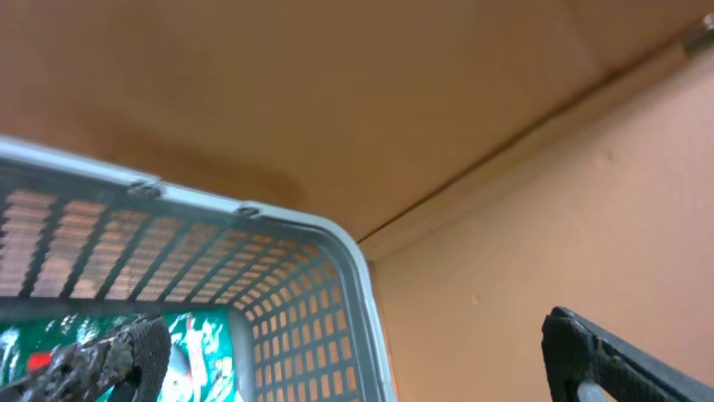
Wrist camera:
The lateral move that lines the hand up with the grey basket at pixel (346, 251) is 0.018 m left.
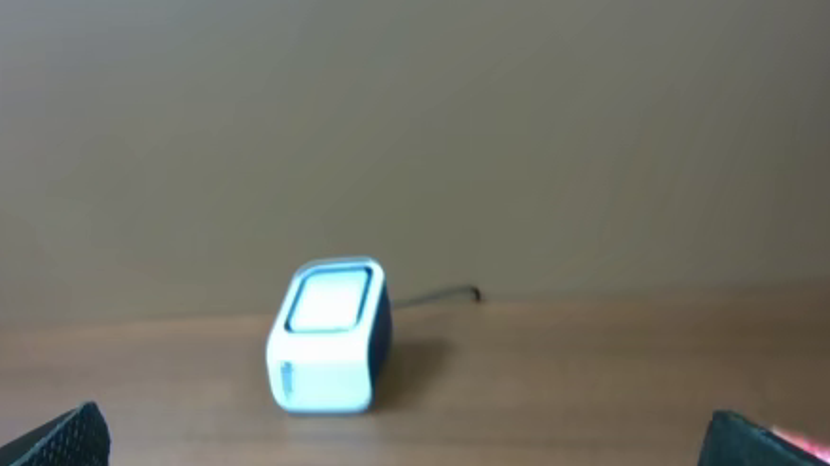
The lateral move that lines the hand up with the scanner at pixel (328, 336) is 0.064 m left.
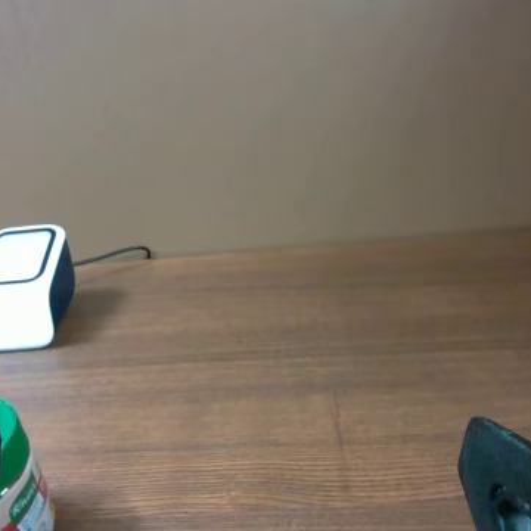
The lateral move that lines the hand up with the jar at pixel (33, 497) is 0.108 m left.
